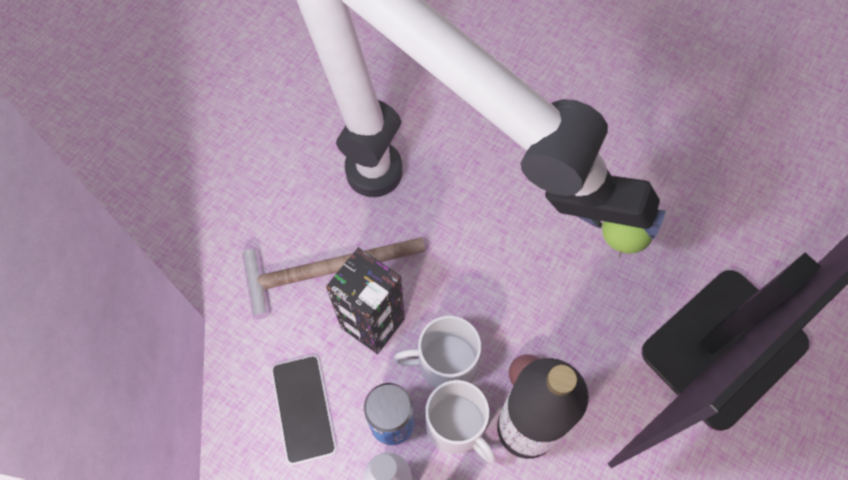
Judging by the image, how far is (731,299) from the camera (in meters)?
1.150

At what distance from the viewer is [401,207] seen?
1228 millimetres

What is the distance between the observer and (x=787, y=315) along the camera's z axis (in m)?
0.715

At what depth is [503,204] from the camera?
4.035 feet

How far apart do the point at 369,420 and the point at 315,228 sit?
1.216 ft

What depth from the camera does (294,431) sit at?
1072mm

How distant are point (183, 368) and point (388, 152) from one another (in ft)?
1.484

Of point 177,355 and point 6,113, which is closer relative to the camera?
point 6,113

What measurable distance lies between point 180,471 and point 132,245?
31.8 cm

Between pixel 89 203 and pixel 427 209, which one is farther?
pixel 427 209

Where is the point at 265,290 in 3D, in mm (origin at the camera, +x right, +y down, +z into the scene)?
(-249, 79, 1156)

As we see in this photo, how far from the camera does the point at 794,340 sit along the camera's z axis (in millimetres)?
1123

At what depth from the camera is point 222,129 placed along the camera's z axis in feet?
4.237

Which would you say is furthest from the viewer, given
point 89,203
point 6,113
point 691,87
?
point 691,87

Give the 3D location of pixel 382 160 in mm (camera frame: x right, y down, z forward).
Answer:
(-66, -127, 1173)

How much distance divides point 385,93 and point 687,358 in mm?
675

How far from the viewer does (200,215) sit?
122.4 cm

